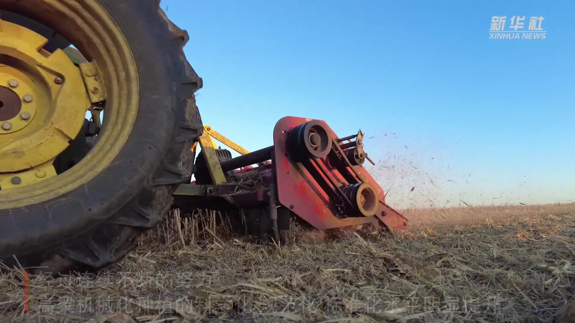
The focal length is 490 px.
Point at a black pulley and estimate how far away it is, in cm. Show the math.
Position in the image: (309, 141)
Opposite edges: (288, 146), (330, 135)
Span in pixels = √((330 − 288)² + (146 − 135)²) = 43 px
Actual span ≈ 27.1 cm
Depth = focal length × actual span ÷ span in pixels = 490 × 27.1 ÷ 43 = 308.8 cm
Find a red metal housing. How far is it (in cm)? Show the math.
Position in the image: (316, 192)
Opposite edges: (274, 149), (402, 229)
Span in pixels = √((402 − 274)² + (229 − 149)²) = 151 px
Actual span ≈ 96.1 cm
Depth = focal length × actual span ÷ span in pixels = 490 × 96.1 ÷ 151 = 311.8 cm
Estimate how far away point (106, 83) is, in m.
2.243
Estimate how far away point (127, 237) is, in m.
2.109
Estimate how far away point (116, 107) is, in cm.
220.2
